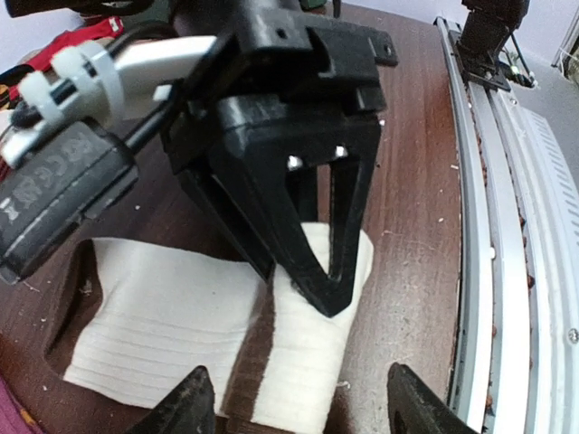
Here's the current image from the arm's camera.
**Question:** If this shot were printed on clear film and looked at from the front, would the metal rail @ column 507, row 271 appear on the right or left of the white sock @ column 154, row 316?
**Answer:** right

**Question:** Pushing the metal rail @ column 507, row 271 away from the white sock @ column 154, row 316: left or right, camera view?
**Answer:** right

